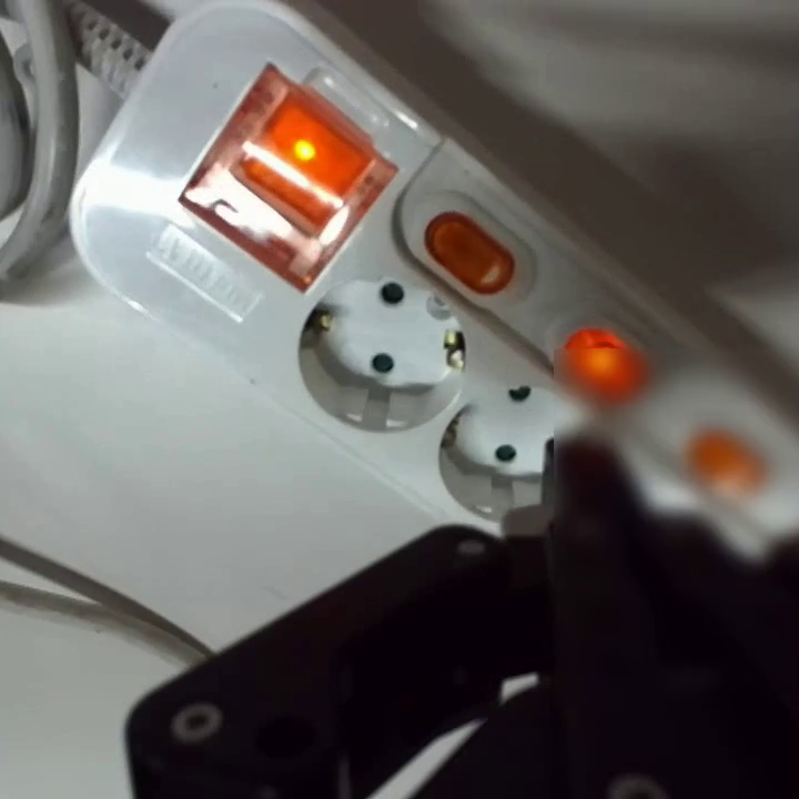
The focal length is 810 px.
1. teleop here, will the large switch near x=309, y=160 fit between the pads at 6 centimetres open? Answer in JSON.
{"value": true}
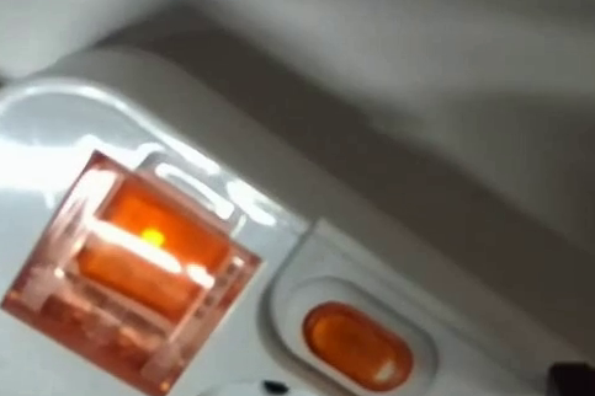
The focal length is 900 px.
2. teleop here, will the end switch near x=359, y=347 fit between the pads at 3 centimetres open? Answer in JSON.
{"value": true}
